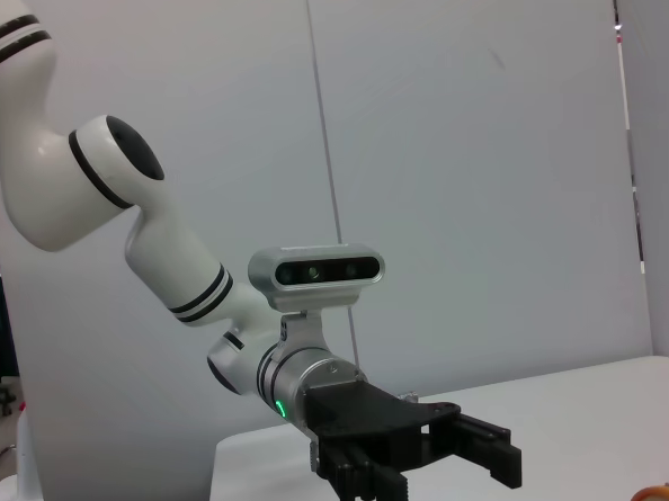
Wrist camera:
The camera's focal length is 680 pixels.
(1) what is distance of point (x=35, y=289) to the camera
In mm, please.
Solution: about 816 mm
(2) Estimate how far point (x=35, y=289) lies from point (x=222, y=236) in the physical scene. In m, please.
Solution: about 0.22 m
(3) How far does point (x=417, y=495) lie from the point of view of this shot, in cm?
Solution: about 65 cm
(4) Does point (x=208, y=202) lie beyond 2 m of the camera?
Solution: no
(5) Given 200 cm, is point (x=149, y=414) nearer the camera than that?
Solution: yes
